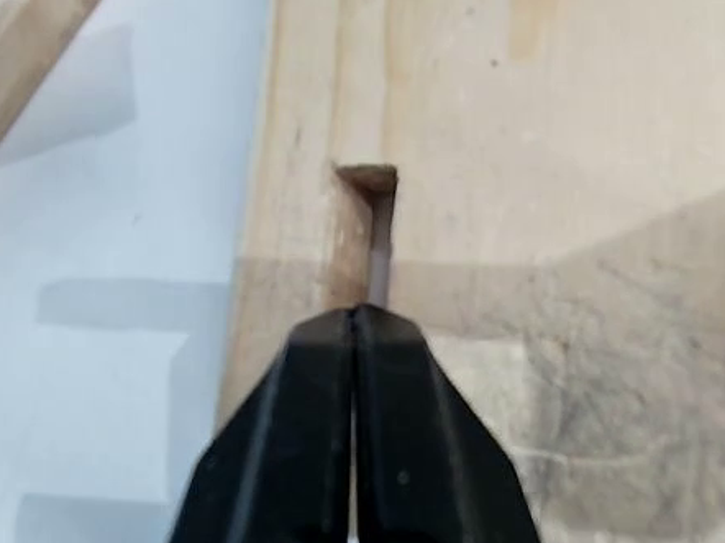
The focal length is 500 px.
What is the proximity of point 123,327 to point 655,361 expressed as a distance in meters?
0.123

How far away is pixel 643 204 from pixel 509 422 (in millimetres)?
49

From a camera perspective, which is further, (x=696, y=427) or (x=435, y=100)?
(x=435, y=100)

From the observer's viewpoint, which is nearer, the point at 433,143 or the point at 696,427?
the point at 696,427

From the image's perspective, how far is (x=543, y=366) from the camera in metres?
0.092

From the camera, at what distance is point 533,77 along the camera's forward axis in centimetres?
11.2

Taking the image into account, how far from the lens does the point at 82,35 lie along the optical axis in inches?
6.77

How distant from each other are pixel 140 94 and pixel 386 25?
0.085 metres

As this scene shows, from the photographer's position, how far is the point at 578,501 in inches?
3.29

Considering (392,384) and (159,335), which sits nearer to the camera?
(392,384)

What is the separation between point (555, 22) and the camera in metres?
0.115

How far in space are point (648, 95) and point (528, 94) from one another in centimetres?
2.3

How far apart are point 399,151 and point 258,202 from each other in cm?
3.3

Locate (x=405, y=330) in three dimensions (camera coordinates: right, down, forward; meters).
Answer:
(0.007, 0.010, 0.081)

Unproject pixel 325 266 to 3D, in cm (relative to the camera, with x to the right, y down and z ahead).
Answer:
(-0.8, -0.1, 10.5)

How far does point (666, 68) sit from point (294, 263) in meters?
0.085

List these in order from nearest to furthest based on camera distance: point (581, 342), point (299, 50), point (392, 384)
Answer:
point (392, 384)
point (581, 342)
point (299, 50)

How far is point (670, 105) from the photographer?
10.4cm

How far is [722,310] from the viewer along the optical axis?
9.0 cm

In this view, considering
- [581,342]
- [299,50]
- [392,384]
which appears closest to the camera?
[392,384]

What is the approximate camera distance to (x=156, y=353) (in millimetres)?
127

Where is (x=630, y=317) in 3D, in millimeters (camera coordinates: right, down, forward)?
(48, 9, 93)

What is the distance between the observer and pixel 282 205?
111 mm
